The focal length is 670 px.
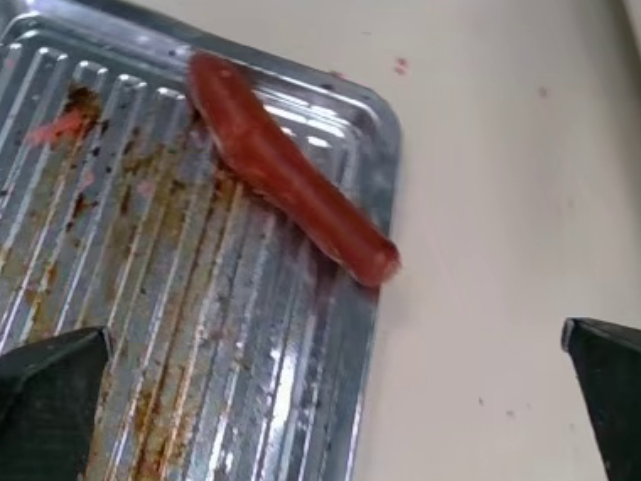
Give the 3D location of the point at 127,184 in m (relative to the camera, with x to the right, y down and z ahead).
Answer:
(-0.057, -0.016, 0.198)

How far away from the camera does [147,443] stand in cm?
17.0

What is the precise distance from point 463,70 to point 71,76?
0.14 meters

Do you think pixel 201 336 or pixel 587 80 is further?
pixel 587 80

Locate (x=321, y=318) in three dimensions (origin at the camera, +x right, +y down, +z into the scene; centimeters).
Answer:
(0.0, 2.3, 19.6)

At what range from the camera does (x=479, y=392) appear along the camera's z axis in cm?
20.2

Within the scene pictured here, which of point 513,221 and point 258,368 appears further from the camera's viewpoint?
point 513,221

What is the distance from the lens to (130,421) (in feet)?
0.56

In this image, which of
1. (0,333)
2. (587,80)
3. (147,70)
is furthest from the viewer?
(587,80)

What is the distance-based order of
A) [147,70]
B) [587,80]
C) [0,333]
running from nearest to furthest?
[0,333] → [147,70] → [587,80]

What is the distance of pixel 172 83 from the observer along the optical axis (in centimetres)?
21.3

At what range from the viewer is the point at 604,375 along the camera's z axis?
0.09 m

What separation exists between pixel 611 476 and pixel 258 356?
116mm

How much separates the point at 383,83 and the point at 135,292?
117 millimetres

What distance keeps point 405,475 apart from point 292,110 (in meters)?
0.12

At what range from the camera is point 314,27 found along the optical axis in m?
0.24

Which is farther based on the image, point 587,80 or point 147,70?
point 587,80

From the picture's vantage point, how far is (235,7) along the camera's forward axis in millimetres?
237

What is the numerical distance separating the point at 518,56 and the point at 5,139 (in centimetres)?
19.0

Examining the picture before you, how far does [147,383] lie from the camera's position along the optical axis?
176 millimetres

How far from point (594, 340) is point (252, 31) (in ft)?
0.58

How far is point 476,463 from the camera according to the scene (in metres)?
0.19

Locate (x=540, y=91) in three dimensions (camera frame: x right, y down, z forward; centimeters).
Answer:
(8.5, -5.7, 26.5)
